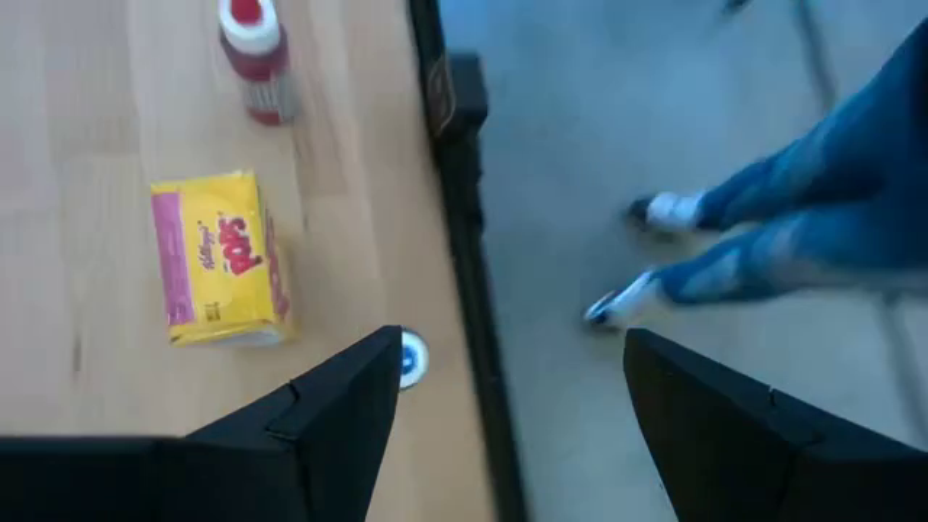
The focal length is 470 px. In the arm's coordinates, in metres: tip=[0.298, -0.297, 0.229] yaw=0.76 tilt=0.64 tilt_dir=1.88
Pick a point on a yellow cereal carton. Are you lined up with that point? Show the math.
Yellow cereal carton: pixel (224, 270)
Going straight down, the gripper lands at: (381, 363)
Offset right in the image ≈ -0.081 m
Offset up in the image ≈ 0.034 m
Image right, in the arm's axes = (cos(yaw), sin(yaw)) = (cos(0.76), sin(0.76)) = (0.725, 0.689)
Image up, in the arm's axes = (-sin(yaw), cos(yaw)) = (-0.689, 0.725)
Move = offset right * image right + offset up * image up = -0.081 * (0.725, 0.689) + 0.034 * (-0.689, 0.725) = (-0.082, -0.031) m
New position = tip + move = (0.298, -0.297) + (-0.082, -0.031) = (0.216, -0.328) m
Distance to move = sqrt((-0.082)^2 + (-0.031)^2) = 0.088 m
Lined up (within 0.02 m)? 0.088 >= 0.02, so no
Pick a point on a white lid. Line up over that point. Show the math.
White lid: pixel (253, 38)
Going straight down, the gripper lands at: (381, 363)
Offset right in the image ≈ -0.085 m
Offset up in the image ≈ 0.161 m
Image right, in the arm's axes = (cos(yaw), sin(yaw)) = (cos(0.76), sin(0.76)) = (0.725, 0.689)
Image up, in the arm's axes = (-sin(yaw), cos(yaw)) = (-0.689, 0.725)
Move = offset right * image right + offset up * image up = -0.085 * (0.725, 0.689) + 0.161 * (-0.689, 0.725) = (-0.173, 0.058) m
New position = tip + move = (0.298, -0.297) + (-0.173, 0.058) = (0.125, -0.239) m
Distance to move = sqrt((-0.173)^2 + 0.058^2) = 0.182 m
Lined up before moving (within 0.02 m)? 0.182 >= 0.02, so no
